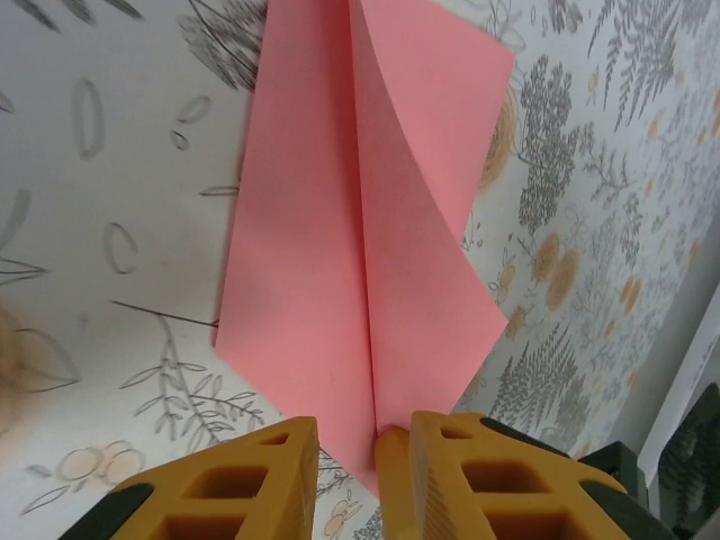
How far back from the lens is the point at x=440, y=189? Looks like 15cm.
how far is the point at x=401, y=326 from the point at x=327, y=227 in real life I'd say 4cm.
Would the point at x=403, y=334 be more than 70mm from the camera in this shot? Yep
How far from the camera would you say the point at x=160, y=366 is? Maybe 10cm.
